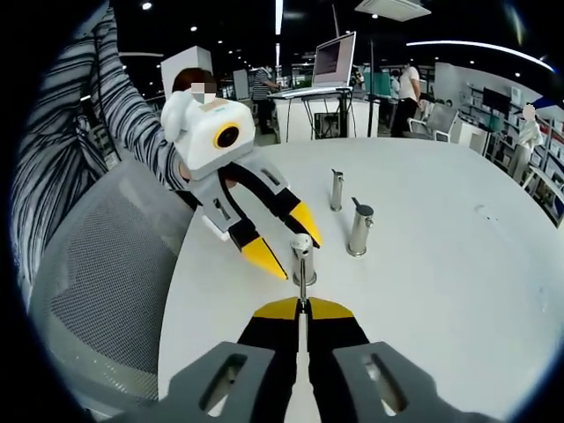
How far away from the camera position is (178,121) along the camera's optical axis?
0.401ft

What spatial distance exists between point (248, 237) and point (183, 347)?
0.145 meters

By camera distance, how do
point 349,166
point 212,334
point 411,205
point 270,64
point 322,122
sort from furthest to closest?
point 270,64 → point 322,122 → point 349,166 → point 411,205 → point 212,334

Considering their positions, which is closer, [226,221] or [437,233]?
[226,221]

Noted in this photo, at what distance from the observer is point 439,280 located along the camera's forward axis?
16.9cm

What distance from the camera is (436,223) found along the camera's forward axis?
0.801ft

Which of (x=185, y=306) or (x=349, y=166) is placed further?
(x=349, y=166)

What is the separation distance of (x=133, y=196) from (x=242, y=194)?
21.8cm

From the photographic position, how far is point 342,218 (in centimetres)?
27.3

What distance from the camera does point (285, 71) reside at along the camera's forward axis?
149.41 inches

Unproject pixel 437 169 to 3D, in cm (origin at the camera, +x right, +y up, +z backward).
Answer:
(40.1, 12.9, -39.5)

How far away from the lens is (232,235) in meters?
0.163

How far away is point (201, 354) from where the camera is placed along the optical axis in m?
0.131

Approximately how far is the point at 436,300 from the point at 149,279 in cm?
39.4

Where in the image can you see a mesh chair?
(88,291)

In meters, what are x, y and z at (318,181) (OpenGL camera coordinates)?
(0.050, 0.069, -0.366)

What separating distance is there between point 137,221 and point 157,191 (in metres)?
0.084

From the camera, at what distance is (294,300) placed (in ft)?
0.356
